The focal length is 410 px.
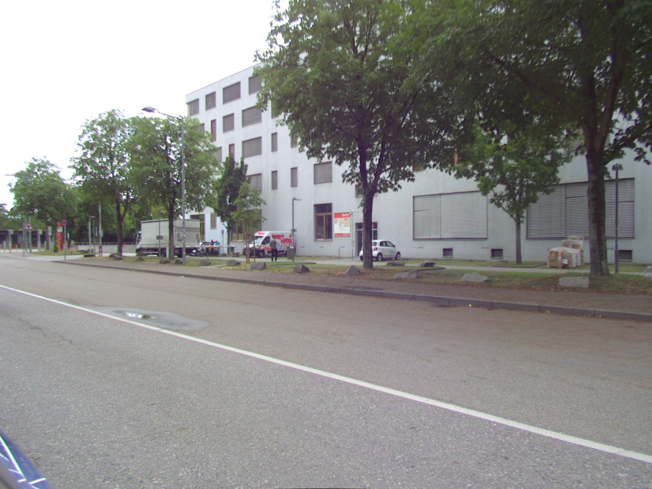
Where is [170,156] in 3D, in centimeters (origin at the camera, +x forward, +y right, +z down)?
(2596, -993, -548)

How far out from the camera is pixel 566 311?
27.3ft

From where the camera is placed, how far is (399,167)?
15.7 metres

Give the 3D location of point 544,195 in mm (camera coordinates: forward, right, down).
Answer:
(26466, 14223, -3095)

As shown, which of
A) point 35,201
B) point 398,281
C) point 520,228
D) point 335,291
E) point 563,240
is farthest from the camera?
point 35,201

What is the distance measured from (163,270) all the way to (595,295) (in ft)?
60.5

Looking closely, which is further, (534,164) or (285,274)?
(534,164)

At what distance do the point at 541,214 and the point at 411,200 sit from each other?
31.1 ft

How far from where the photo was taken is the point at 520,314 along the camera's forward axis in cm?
815

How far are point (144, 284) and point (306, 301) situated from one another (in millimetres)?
7928

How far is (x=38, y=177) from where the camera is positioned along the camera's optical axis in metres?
46.0

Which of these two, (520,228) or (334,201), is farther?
(334,201)

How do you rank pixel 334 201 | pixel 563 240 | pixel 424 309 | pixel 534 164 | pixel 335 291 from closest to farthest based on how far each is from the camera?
pixel 424 309, pixel 335 291, pixel 534 164, pixel 563 240, pixel 334 201

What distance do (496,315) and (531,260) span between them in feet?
69.6

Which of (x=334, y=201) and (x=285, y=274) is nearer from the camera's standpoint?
(x=285, y=274)

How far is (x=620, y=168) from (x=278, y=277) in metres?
13.3

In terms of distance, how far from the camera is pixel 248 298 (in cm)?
1107

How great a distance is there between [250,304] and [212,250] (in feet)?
103

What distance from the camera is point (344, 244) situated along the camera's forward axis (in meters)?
36.8

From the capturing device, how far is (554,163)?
76.0 feet

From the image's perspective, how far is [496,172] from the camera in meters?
25.3

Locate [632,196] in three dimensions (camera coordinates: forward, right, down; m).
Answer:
(23.46, 17.71, -2.69)

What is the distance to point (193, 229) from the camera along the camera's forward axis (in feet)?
124
